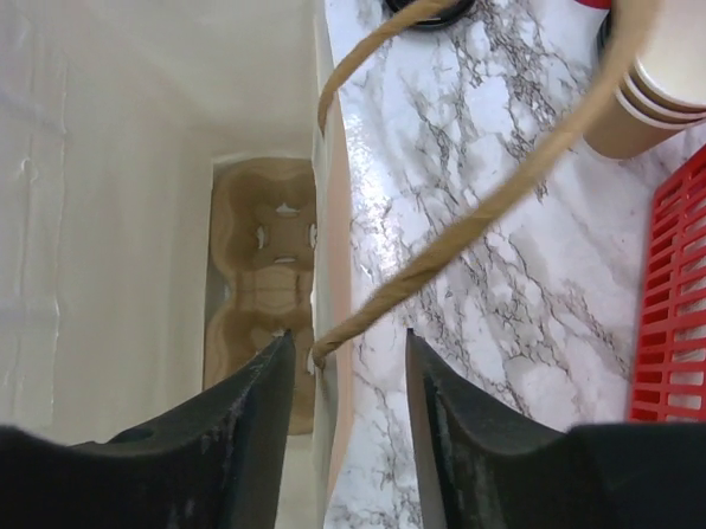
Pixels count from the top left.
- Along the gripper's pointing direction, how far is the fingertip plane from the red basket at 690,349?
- Still 3.2 in.
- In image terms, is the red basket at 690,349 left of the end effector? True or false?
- false
